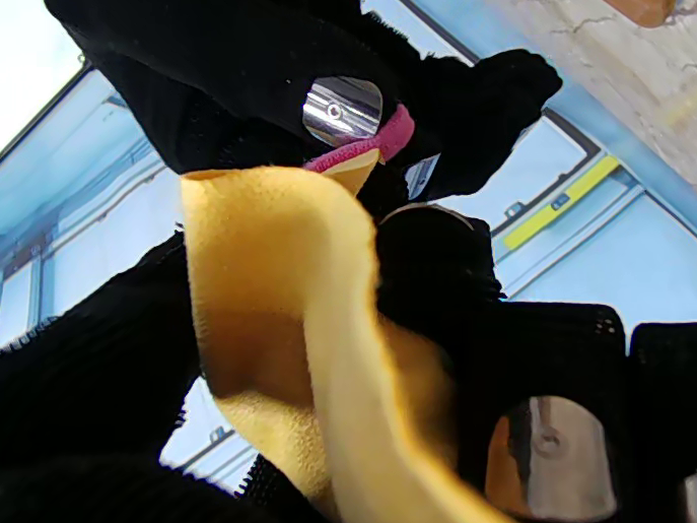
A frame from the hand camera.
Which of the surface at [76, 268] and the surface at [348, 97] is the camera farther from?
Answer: The surface at [76, 268]
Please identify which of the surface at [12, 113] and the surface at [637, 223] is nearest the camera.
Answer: The surface at [637, 223]
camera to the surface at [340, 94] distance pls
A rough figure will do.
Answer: Approx. 4 in
